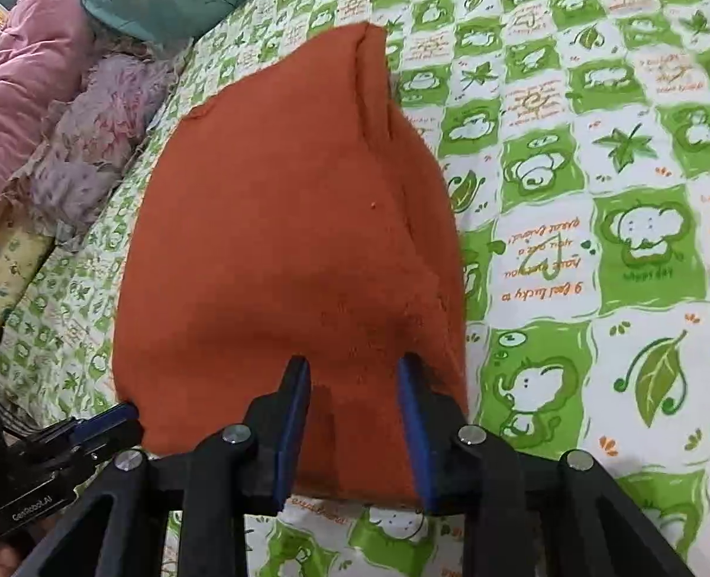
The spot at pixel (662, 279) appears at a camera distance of 8.5cm.
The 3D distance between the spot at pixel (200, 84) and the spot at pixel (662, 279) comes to 57.1cm.
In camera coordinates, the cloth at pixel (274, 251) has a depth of 15.6cm.
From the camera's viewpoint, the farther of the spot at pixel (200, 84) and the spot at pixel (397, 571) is the spot at pixel (200, 84).
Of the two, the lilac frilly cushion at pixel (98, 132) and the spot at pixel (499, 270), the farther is the lilac frilly cushion at pixel (98, 132).
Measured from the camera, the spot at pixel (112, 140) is 50.0cm away.
